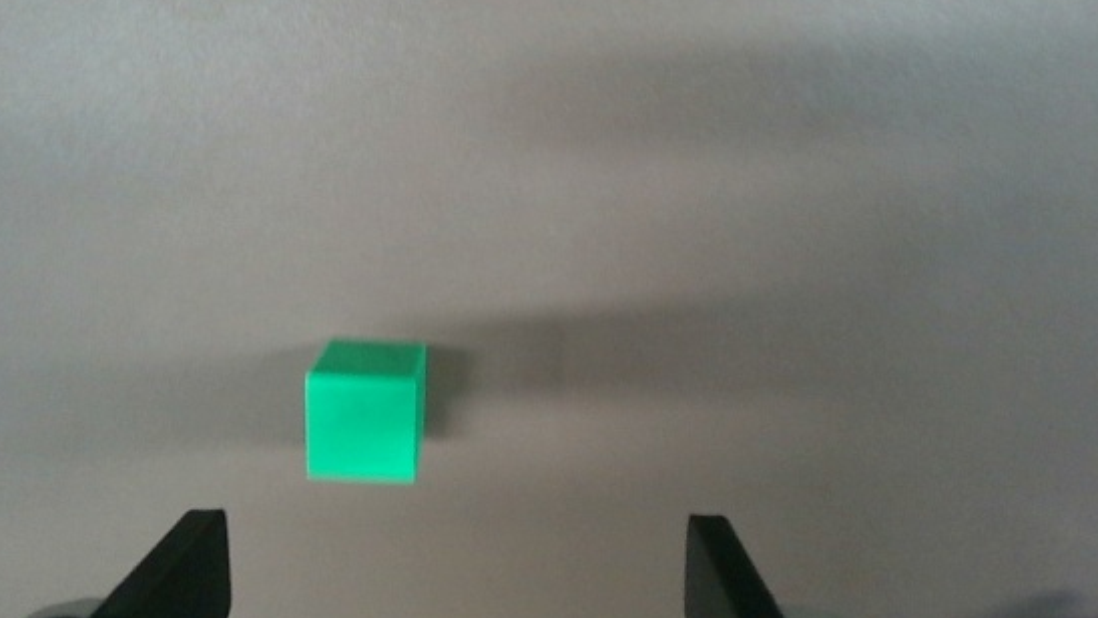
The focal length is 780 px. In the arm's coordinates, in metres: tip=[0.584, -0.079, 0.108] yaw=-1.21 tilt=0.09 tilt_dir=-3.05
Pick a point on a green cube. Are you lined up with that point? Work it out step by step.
Green cube: at (364, 412)
Where the gripper would land: (483, 406)
Offset right in the image ≈ -0.033 m
Offset up in the image ≈ 0.009 m
Image right, in the arm's axes = (cos(yaw), sin(yaw)) = (cos(-1.21), sin(-1.21)) = (0.353, -0.936)
Image up, in the arm's axes = (-sin(yaw), cos(yaw)) = (0.936, 0.353)
Move = offset right * image right + offset up * image up = -0.033 * (0.353, -0.936) + 0.009 * (0.936, 0.353) = (-0.003, 0.034) m
New position = tip + move = (0.584, -0.079) + (-0.003, 0.034) = (0.581, -0.045) m
Length of the move = sqrt((-0.003)^2 + 0.034^2) = 0.034 m
Lined up (within 0.02 m)? 0.034 >= 0.02, so no
